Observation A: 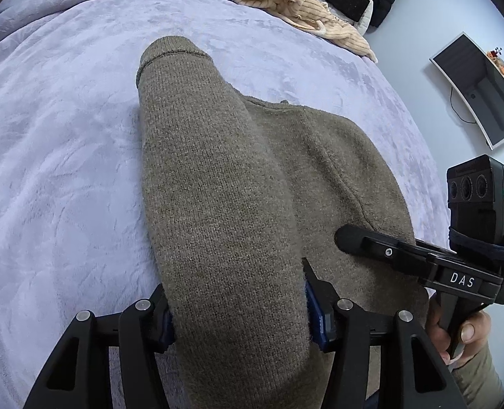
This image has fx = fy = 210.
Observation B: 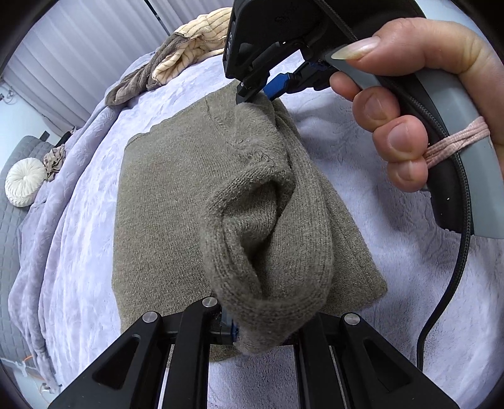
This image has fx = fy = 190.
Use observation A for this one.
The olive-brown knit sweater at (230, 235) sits 0.08 m from the camera.
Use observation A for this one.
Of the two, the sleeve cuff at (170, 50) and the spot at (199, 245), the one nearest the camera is the spot at (199, 245).
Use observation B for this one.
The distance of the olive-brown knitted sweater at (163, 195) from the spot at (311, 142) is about 0.13 m.
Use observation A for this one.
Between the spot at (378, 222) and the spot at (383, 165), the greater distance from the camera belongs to the spot at (383, 165).
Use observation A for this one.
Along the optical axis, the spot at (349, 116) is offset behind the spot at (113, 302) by 0.22 m.
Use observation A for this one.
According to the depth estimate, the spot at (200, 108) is 0.09 m from the camera.
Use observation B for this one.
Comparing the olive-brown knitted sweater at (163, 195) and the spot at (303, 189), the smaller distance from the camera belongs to the spot at (303, 189).
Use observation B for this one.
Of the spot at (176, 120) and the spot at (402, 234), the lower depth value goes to the spot at (402, 234).
